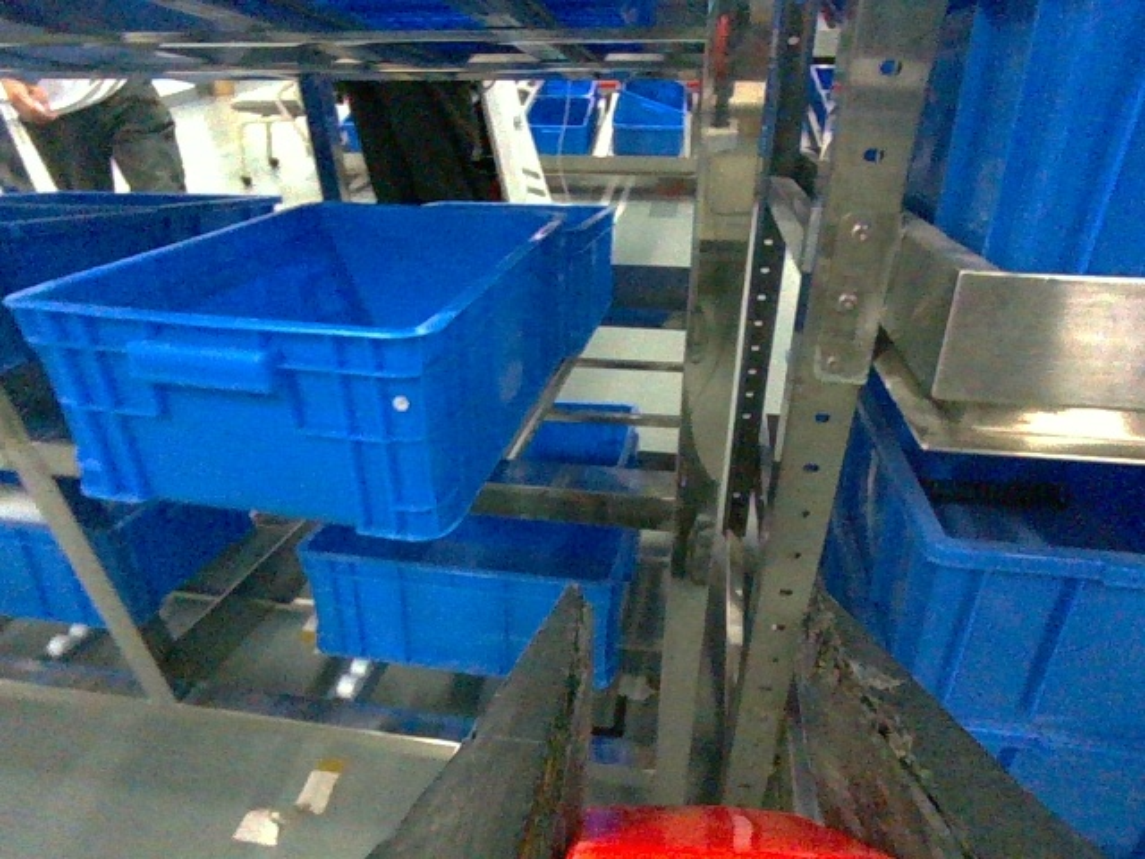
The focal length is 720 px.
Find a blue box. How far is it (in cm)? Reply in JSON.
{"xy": [331, 362], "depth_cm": 46.2}
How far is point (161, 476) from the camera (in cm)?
54.7
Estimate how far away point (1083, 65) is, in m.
0.323
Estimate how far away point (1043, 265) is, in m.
0.366
